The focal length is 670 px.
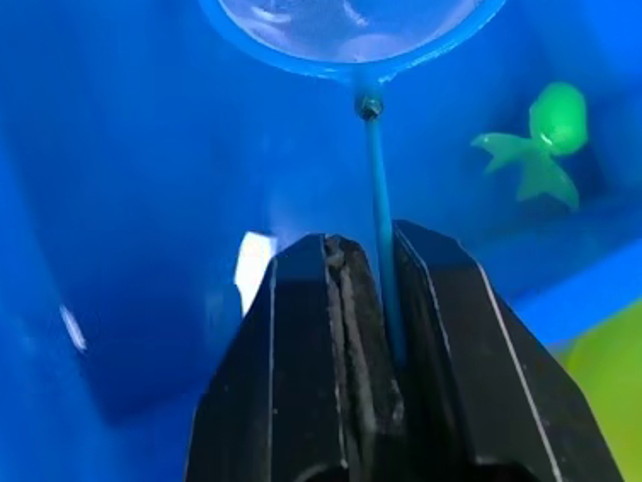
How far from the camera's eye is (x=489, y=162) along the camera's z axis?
19.7 centimetres

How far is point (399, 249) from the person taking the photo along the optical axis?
83 millimetres

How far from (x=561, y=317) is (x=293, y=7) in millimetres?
92

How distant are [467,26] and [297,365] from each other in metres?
0.112

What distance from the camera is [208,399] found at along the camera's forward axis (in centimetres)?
6.3

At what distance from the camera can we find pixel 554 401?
0.063 meters

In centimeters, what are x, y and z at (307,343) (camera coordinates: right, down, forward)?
(-0.1, 1.0, 6.7)

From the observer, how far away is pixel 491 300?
0.071 metres

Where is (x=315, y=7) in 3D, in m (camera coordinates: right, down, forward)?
(-0.001, -0.055, 0.155)

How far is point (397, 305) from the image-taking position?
79 mm

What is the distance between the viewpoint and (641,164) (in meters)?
0.194

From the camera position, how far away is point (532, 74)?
20.6 centimetres

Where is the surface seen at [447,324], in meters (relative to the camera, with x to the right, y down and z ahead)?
(0.013, 0.008, 0.067)

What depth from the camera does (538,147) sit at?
0.193 m
